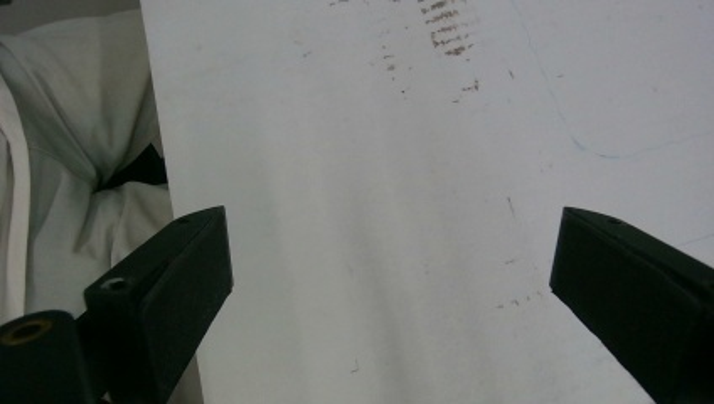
does pixel (x=674, y=330) sit further than 2 in away from the lens Answer: yes
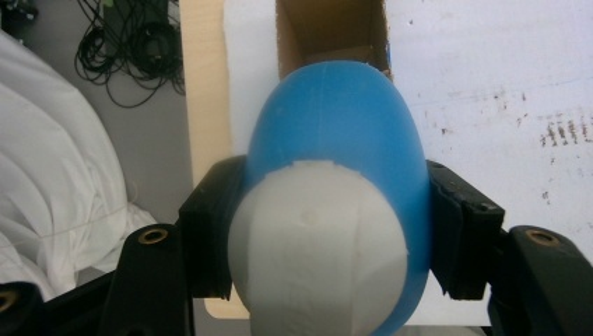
does pixel (x=53, y=17) sit further than 88 in away from the lens Answer: no
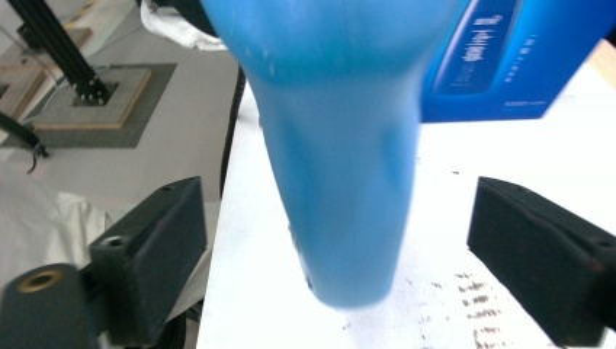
does pixel (x=89, y=124) sit further than 30 in away from the lens Answer: yes
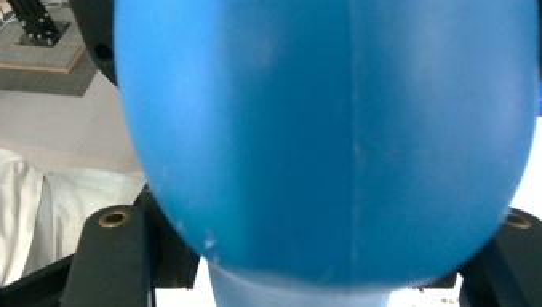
does pixel (x=11, y=37) sit further than 100 in away from the lens Answer: no
